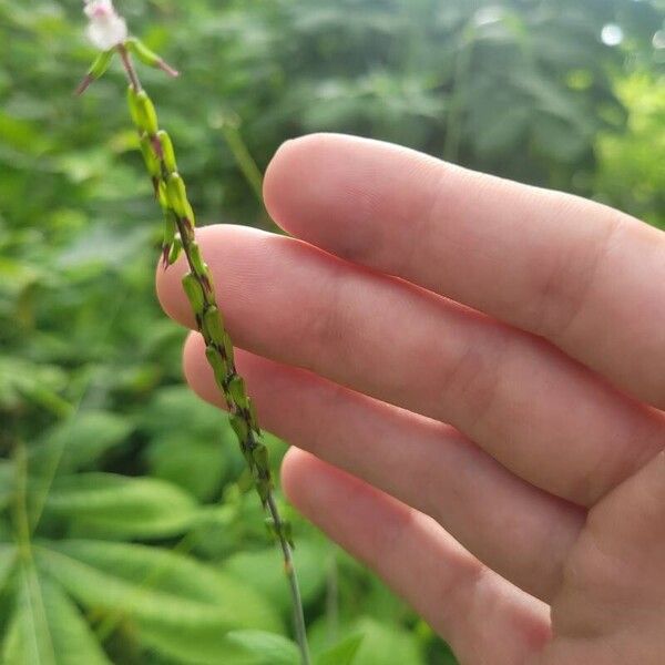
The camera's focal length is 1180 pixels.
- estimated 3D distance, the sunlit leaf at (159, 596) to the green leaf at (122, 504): 4 cm
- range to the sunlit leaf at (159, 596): 36 cm
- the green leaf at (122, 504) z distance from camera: 39 cm
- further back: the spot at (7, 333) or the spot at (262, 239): the spot at (7, 333)
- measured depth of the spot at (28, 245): 47 cm
